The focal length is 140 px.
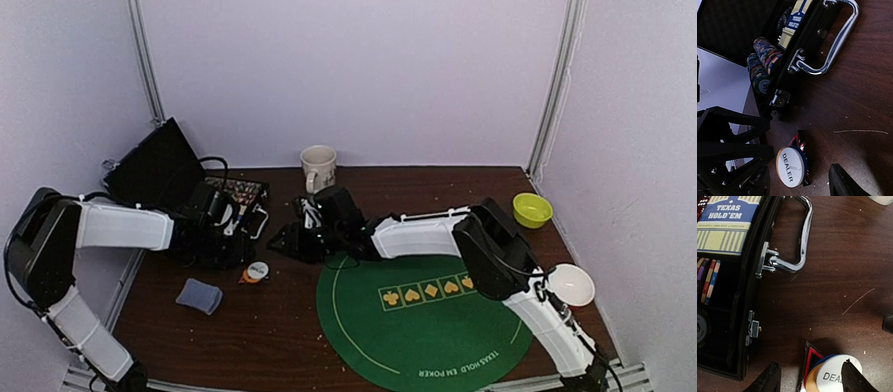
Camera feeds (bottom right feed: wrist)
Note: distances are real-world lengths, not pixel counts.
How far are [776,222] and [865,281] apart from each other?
127 mm

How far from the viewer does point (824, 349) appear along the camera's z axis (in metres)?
0.130

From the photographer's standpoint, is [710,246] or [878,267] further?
[878,267]

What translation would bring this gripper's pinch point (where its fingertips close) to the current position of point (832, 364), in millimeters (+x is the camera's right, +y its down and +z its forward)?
(21, 7, 16)

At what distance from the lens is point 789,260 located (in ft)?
0.462

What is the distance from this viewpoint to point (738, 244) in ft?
0.367

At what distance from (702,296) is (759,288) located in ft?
0.180

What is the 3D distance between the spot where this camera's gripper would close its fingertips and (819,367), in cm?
2.2

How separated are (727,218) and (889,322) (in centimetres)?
19.1

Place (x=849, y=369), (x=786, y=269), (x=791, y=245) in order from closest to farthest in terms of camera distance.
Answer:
(x=849, y=369) < (x=786, y=269) < (x=791, y=245)

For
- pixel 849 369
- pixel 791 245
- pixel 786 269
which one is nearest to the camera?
pixel 849 369

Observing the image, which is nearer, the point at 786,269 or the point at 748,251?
the point at 748,251

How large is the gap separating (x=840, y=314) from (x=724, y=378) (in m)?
0.142

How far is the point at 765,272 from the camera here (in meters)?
0.137

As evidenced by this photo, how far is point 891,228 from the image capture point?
168 mm

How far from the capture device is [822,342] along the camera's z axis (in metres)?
0.131

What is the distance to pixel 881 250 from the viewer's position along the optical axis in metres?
0.157

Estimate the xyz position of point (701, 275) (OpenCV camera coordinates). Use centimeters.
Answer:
(-7.3, -1.5, 9.0)

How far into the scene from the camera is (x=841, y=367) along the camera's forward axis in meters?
0.108

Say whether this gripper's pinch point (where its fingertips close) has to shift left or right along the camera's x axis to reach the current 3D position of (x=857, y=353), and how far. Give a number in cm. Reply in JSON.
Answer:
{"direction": "right", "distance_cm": 5.7}

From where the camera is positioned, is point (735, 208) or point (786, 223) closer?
point (735, 208)

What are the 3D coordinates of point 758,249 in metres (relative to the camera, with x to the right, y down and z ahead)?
(-0.030, -0.035, 0.104)

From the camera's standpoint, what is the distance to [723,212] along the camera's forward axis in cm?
11.4

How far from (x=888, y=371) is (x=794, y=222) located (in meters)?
0.225

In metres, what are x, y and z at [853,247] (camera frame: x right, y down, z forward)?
(0.071, -0.059, 0.152)

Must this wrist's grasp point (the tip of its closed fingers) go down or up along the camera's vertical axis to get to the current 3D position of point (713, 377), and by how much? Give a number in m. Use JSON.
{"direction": "down", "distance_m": 0.034}
